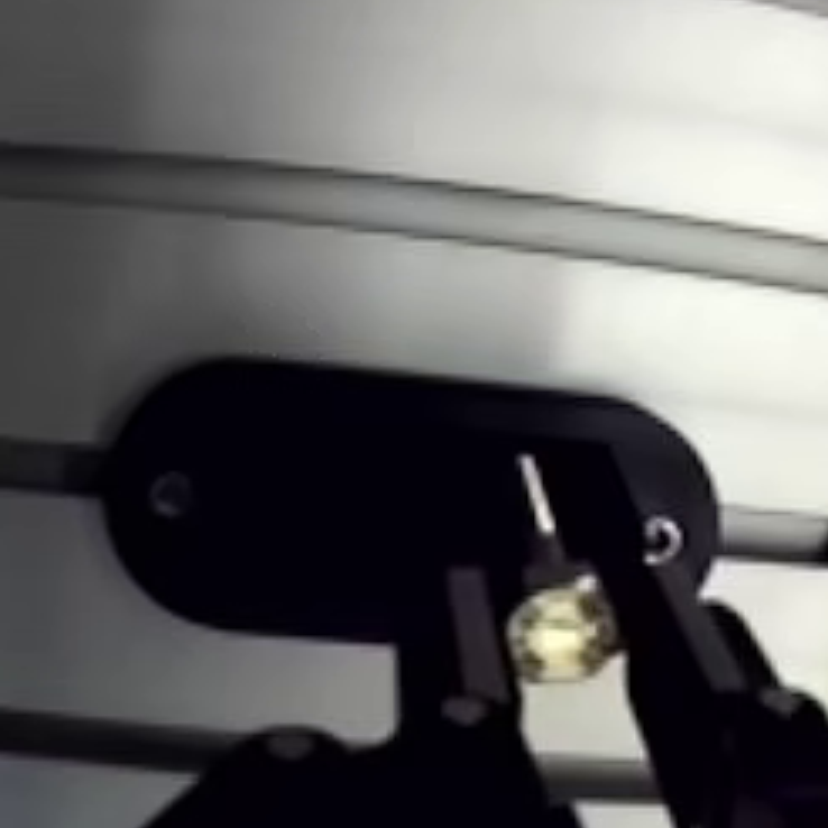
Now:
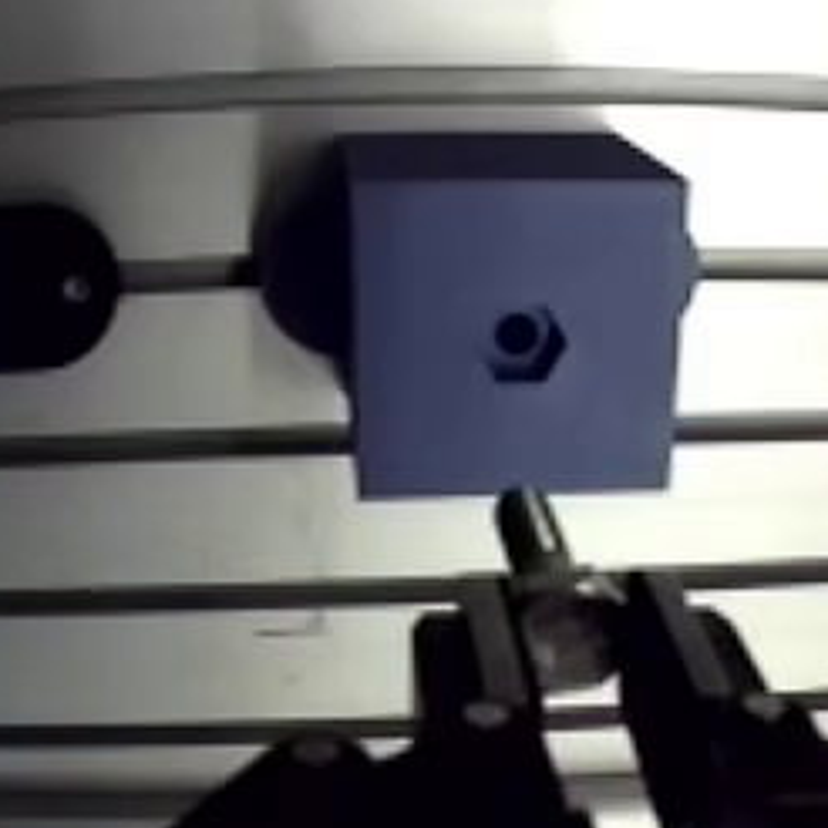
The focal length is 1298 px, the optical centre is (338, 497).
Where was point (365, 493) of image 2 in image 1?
out of view
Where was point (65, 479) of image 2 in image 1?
hidden
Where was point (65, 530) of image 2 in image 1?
out of view
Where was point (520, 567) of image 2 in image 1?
moved
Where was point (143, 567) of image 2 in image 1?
out of view
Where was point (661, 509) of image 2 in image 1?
out of view
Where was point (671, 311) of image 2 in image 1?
out of view
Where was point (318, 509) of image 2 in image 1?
out of view
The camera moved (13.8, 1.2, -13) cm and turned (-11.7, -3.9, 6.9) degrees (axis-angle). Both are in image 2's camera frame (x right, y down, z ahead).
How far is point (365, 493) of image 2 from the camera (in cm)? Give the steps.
In image 1: out of view, so can't triangulate
Depth by eye ≈ 30.0 cm
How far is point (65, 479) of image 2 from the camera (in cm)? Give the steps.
In image 1: hidden, so can't triangulate
Depth by eye ≈ 37.2 cm
